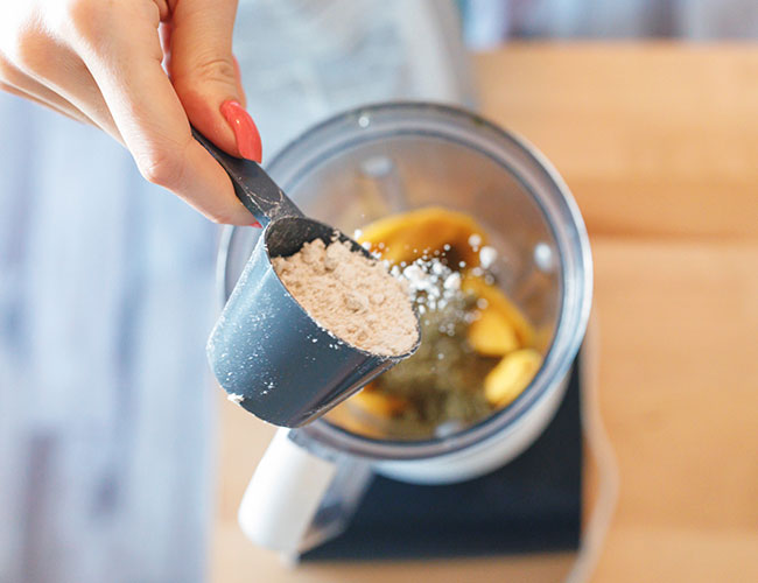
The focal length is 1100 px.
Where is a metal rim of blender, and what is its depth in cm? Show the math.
Pixel: (549, 364)
Endpoints: (423, 102), (476, 441)
Size in pixels = √((476 - 423)² + (441 - 102)²) = 343 px
Real size ≈ 12.7 cm
Distance = focal length · real size / size in pixels = 1100 · 12.7 / 343 = 40.7 cm
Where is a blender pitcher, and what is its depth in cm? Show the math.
Pixel: (526, 271)
Endpoints: (295, 554), (484, 120)
Size in pixels = √((484 - 295)² + (554 - 120)²) = 473 px
Real size ≈ 18.8 cm
Distance = focal length · real size / size in pixels = 1100 · 18.8 / 473 = 43.7 cm
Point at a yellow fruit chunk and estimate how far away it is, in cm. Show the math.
Pixel: (425, 236)
Endpoints: (360, 234), (485, 236)
Size in pixels = √((485 - 360)² + (236 - 234)²) = 125 px
Real size ≈ 4.9 cm
Distance = focal length · real size / size in pixels = 1100 · 4.9 / 125 = 43.1 cm
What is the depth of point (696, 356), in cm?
51.2
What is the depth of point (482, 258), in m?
0.442
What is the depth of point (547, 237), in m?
0.443
